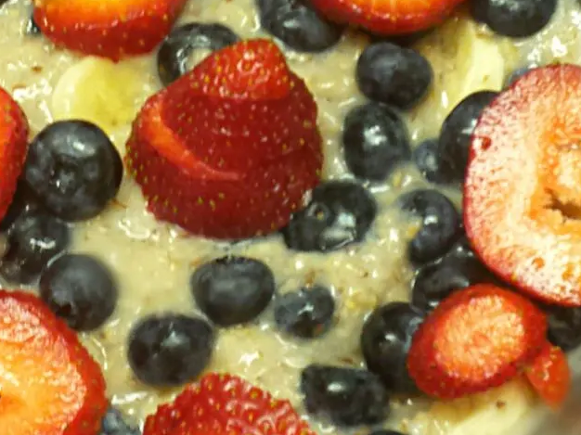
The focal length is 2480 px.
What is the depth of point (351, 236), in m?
0.40
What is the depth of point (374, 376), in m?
0.39
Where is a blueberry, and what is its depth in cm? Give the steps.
Location: (72, 169)
Endpoints: (59, 123), (85, 218)
Span in pixels = √((85 − 59)² + (218 − 123)²) = 98 px
True span ≈ 1.6 cm
Depth = focal length × true span ÷ span in pixels = 2480 × 1.6 ÷ 98 = 40.5 cm
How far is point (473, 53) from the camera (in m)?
0.42
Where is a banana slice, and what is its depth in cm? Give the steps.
Location: (462, 66)
Endpoints: (419, 131), (489, 32)
Span in pixels = √((489 − 419)² + (131 − 32)²) = 121 px
True span ≈ 2.0 cm
Depth = focal length × true span ÷ span in pixels = 2480 × 2.0 ÷ 121 = 41.0 cm
